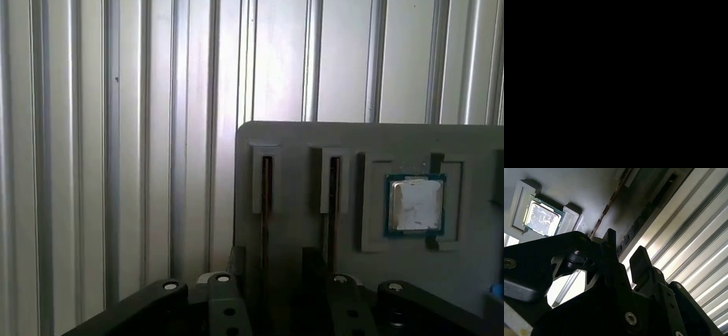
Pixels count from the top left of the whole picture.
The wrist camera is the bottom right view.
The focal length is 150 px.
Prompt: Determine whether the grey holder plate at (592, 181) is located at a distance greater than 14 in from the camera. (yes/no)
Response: No

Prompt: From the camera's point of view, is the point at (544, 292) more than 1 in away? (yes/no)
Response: Yes

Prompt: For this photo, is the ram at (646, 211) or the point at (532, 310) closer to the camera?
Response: The point at (532, 310)

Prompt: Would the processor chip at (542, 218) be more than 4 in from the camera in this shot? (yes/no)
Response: Yes

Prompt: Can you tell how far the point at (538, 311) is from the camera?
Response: 2.5 in

